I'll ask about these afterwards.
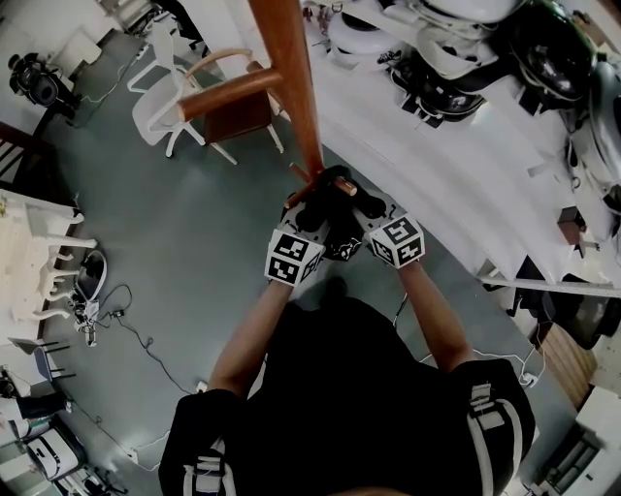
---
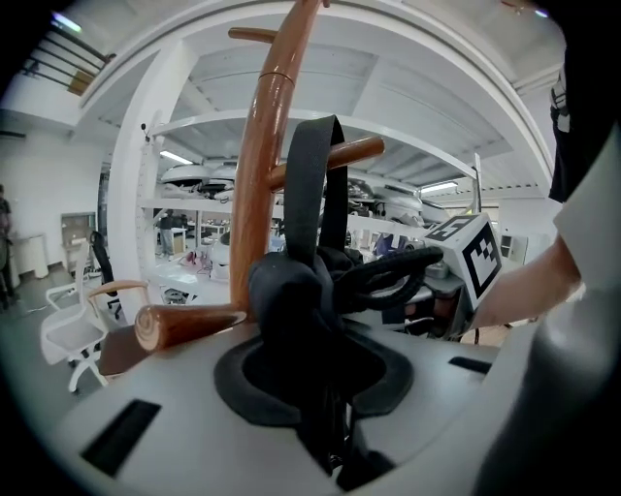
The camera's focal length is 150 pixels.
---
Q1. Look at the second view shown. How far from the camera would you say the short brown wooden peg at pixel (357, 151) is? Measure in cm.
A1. 9.3 cm

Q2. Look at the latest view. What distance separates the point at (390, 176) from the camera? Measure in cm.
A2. 112.2 cm

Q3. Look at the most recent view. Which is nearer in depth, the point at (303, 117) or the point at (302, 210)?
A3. The point at (302, 210)

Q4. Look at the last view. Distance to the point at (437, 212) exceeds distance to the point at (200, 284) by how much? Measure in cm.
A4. 11.1 cm

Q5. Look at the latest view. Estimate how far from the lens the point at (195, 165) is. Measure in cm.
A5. 69.6 cm

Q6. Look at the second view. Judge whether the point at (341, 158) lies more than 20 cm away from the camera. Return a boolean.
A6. False

